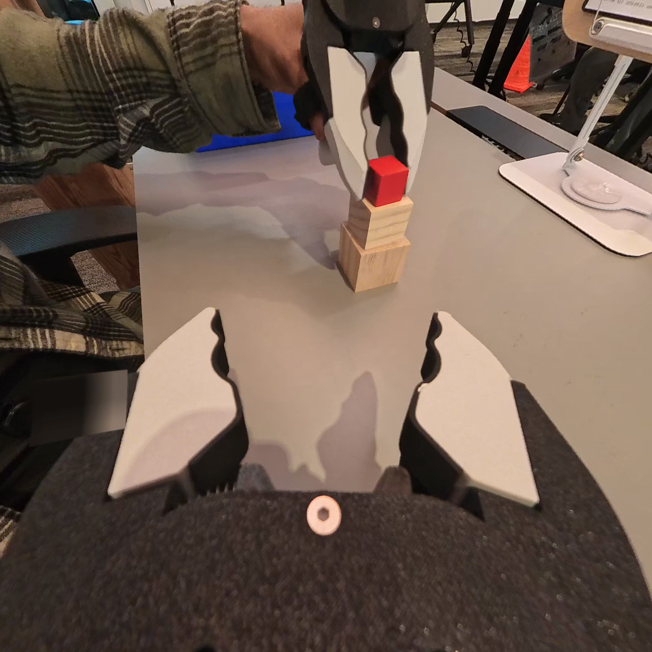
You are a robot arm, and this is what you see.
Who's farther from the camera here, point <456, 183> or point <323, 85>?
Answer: Point <456, 183>, by depth.
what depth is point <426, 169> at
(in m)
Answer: Maybe 0.43 m.
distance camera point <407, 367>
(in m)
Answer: It's roughly 0.24 m from the lens.
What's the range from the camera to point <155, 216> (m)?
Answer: I'd say 0.35 m.
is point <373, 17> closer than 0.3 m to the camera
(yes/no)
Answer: Yes.
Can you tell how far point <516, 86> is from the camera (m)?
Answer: Its depth is about 2.75 m.
